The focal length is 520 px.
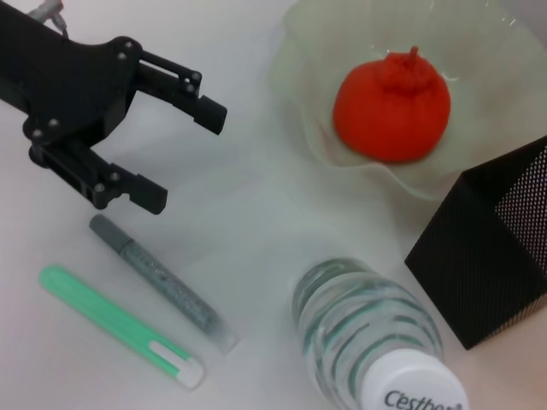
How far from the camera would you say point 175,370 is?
313mm

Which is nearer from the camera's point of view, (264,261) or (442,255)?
(442,255)

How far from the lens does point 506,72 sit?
424 millimetres

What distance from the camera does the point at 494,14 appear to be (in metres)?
0.434

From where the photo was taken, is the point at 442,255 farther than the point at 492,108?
No

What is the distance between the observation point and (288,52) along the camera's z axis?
402 mm

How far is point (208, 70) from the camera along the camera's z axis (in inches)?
18.05

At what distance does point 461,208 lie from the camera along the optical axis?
287 mm

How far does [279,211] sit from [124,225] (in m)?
0.113

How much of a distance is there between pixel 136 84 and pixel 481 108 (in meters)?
0.286

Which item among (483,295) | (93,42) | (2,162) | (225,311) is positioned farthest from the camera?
(93,42)

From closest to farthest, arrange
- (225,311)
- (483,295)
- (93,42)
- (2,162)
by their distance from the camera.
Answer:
(483,295)
(225,311)
(2,162)
(93,42)

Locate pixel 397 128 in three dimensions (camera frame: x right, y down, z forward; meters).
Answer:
(0.087, -0.057, 0.380)

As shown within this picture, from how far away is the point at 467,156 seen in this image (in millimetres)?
414

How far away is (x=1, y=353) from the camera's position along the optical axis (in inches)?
12.71

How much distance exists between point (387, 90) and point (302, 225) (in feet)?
0.382

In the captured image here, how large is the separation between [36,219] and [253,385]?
0.194m

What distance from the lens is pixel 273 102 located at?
44.3 cm

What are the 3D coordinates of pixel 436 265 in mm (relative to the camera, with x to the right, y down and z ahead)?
(101, 38, 334)

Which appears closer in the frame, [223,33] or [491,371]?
[491,371]

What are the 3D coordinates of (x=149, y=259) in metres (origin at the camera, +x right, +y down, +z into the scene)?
(-0.086, 0.035, 0.347)

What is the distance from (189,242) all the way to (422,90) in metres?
0.201

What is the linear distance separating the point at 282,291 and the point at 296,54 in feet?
0.611
